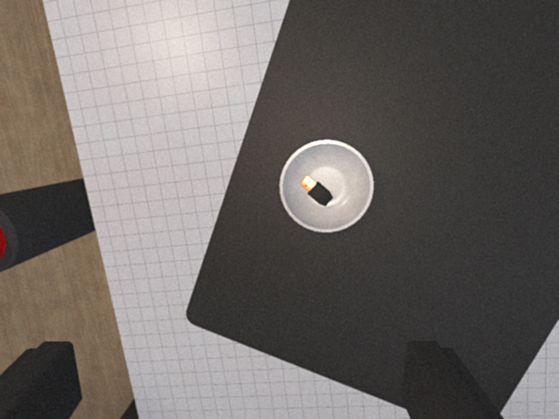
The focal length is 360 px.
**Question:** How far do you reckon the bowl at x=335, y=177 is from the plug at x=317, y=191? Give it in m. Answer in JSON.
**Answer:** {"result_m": 0.025}

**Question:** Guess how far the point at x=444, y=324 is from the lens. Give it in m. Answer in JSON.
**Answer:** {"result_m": 0.398}

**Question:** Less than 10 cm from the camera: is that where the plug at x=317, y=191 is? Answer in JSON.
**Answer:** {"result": false}

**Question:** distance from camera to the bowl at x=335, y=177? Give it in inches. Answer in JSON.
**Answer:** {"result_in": 14.7}

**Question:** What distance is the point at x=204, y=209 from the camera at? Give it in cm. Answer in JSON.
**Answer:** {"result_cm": 40.1}

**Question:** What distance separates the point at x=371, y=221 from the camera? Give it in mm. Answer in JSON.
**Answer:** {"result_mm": 383}

